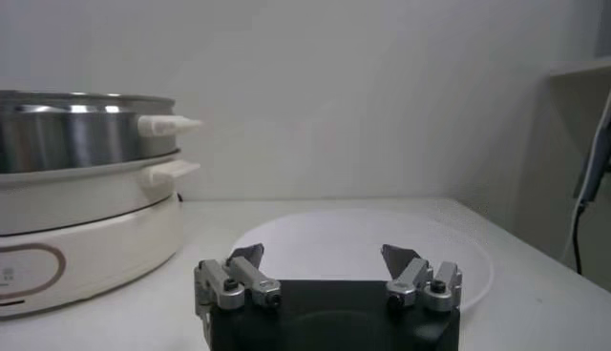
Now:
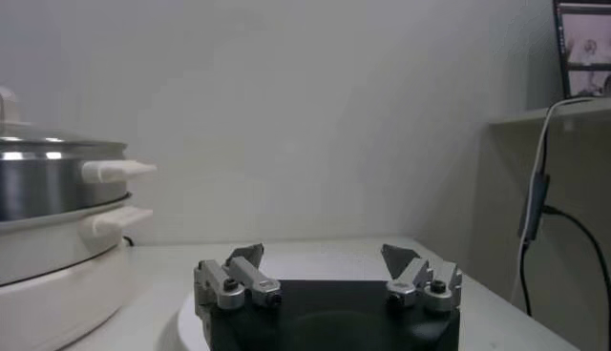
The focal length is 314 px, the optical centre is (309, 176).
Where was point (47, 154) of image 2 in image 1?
[106, 108]
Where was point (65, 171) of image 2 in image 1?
[123, 124]
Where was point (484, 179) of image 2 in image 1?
[537, 138]
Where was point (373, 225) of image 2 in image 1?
[413, 184]
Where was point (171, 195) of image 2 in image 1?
[214, 153]
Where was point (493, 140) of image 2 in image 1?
[551, 94]
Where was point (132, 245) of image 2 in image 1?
[181, 200]
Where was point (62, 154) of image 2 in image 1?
[119, 108]
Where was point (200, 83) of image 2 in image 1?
[239, 40]
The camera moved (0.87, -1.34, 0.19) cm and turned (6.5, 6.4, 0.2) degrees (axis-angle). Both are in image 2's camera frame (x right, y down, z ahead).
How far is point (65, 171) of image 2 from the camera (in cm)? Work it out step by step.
Match in image 1: (123, 124)
Lens distortion: small
With the camera's turn undone = (123, 124) rotated by (-6.5, -6.4, -0.2) degrees = (75, 158)
Disparity in y = 158 − 171 = -13 px
Pixels from centre = 158 − 176 = -18 px
Depth = (focal length × move down − pixels from centre × move ahead) ÷ disparity = (314 × (-1.34) − (-18) × 0.19) ÷ (-13) = (-420.76 − (-3.42)) ÷ (-13) = -417.34 ÷ (-13) = 32.1 cm
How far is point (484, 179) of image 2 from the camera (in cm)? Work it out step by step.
Match in image 1: (537, 138)
Lens distortion: small
With the camera's turn undone = (537, 138) rotated by (-6.5, -6.4, -0.2) degrees = (486, 175)
Disparity in y = 175 − 179 = -4 px, too small to triangulate
Depth ≈ 77.4 cm
